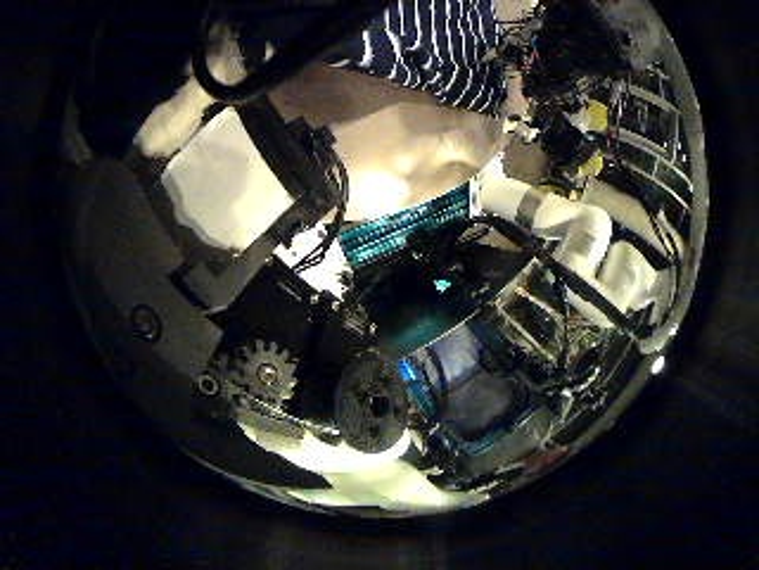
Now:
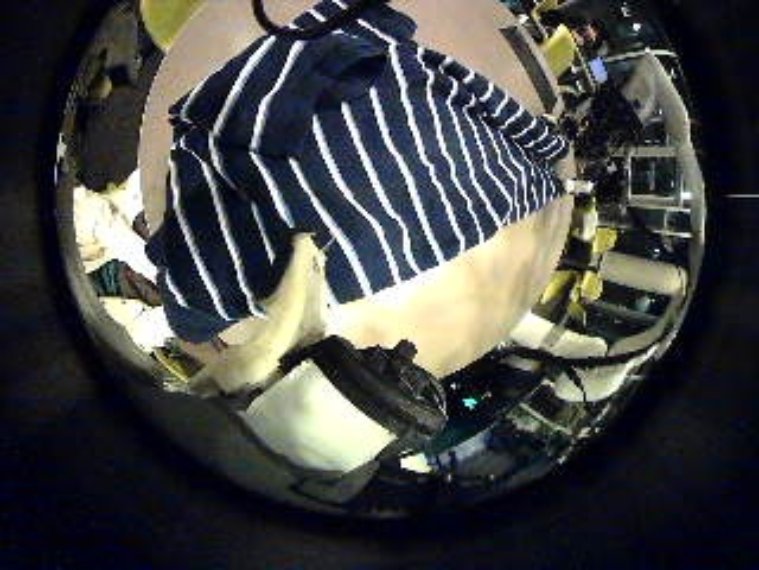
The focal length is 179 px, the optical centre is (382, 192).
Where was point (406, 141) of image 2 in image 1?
out of view
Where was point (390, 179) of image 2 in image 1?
out of view
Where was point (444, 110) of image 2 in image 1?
out of view
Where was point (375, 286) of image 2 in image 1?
moved
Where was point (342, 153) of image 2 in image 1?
out of view
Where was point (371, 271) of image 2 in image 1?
moved
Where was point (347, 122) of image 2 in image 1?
out of view
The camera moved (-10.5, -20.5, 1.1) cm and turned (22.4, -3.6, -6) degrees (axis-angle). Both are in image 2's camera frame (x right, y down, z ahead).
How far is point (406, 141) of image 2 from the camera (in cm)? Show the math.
Same point in image 1: out of view, so can't triangulate
Depth: about 17.1 cm
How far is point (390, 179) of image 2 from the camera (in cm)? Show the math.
Same point in image 1: out of view, so can't triangulate
Depth: about 16.4 cm
